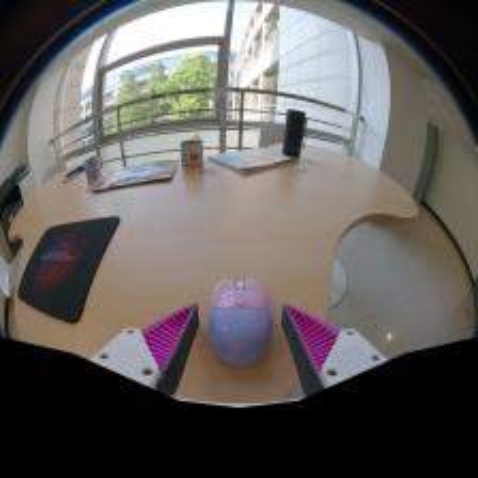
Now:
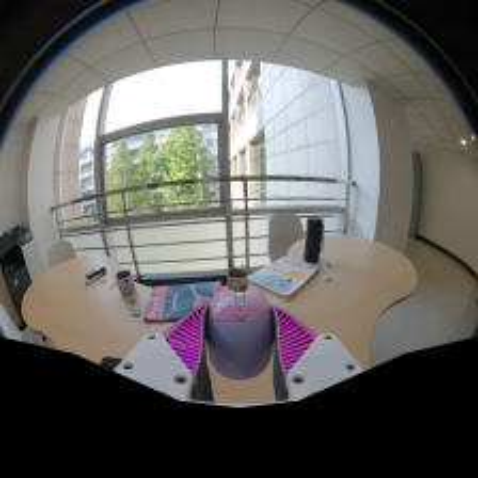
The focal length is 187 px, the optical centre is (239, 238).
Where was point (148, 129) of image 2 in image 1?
[148, 53]
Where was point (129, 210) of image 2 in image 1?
[122, 124]
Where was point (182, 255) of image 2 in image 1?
hidden
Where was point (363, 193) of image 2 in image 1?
[371, 129]
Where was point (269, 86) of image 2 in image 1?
[287, 27]
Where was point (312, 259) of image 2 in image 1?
[291, 152]
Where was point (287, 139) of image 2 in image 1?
[298, 70]
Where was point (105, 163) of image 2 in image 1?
[104, 89]
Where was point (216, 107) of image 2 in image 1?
[219, 33]
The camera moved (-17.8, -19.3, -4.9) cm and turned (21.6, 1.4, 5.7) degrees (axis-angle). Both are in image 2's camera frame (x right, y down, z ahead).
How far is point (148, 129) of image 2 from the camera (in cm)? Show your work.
Same point in image 1: (148, 53)
Lens distortion: too large to triangulate
Estimated depth ≈ 158.7 cm
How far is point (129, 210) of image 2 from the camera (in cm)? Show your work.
Same point in image 1: (122, 124)
Lens distortion: too large to triangulate
Estimated depth ≈ 175.5 cm
